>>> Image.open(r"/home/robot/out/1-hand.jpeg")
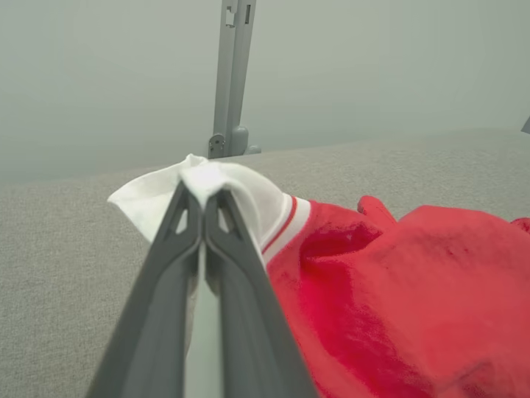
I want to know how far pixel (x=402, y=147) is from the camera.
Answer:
22.7 in
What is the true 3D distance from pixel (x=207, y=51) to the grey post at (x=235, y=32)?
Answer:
2.6 in
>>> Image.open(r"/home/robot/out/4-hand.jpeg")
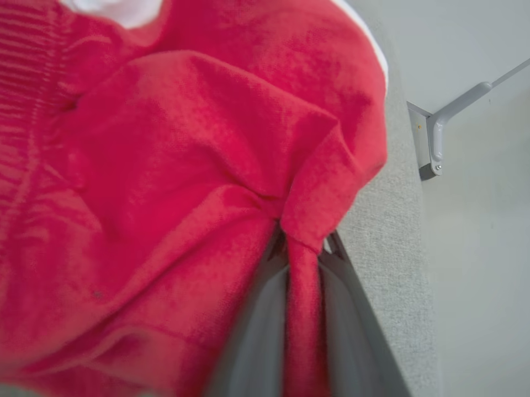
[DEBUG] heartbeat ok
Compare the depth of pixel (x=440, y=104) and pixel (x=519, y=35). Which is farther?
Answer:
pixel (x=440, y=104)
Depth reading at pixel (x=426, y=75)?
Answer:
26.7 in
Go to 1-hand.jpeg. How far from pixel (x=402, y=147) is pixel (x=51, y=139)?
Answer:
23.7 in
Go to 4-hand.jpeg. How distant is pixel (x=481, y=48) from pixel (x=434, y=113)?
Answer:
8.4 in
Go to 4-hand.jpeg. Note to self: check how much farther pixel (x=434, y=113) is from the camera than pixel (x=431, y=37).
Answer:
7.3 in
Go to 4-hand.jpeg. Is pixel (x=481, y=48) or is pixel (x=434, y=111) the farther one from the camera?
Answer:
pixel (x=434, y=111)
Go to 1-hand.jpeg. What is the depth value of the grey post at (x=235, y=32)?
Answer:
25.9 in
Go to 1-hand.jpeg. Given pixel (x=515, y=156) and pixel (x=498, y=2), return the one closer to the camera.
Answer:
pixel (x=515, y=156)
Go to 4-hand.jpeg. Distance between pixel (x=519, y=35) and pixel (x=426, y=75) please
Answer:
8.0 in
